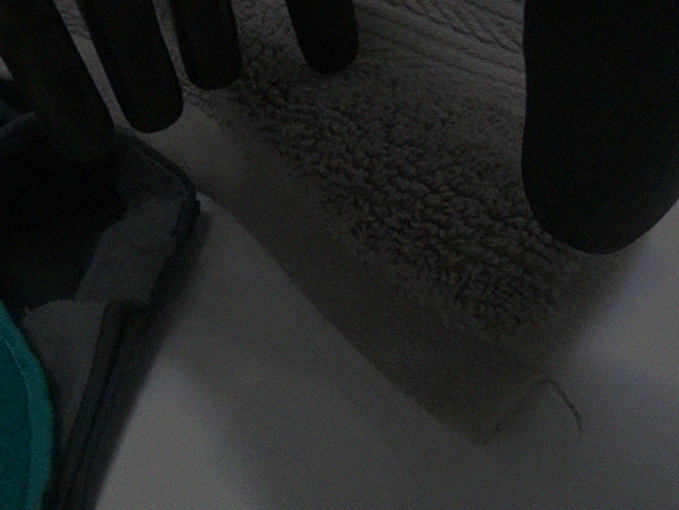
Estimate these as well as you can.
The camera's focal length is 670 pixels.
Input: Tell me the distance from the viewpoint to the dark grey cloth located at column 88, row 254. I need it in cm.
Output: 20.3
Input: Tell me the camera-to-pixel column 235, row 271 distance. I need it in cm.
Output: 17.5
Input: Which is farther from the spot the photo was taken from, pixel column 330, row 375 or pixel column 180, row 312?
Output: pixel column 180, row 312
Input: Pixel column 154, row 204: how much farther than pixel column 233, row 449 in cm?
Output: 5.0
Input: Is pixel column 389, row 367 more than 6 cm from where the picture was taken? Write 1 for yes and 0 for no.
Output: 1
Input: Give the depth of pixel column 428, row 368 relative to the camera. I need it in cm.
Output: 14.2
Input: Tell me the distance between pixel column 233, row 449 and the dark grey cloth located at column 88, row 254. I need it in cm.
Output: 9.0
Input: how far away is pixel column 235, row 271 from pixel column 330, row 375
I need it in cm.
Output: 4.3
